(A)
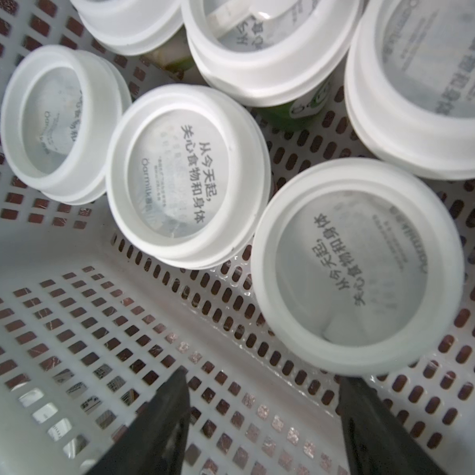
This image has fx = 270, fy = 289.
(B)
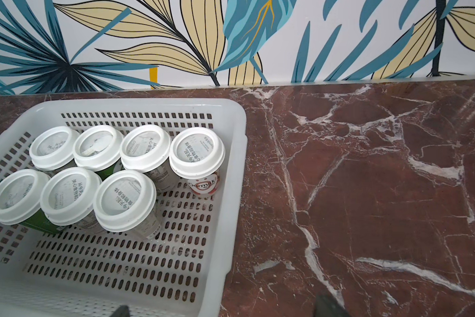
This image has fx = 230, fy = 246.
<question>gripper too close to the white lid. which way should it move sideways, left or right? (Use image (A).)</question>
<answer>left</answer>
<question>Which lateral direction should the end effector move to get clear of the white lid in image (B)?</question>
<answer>right</answer>
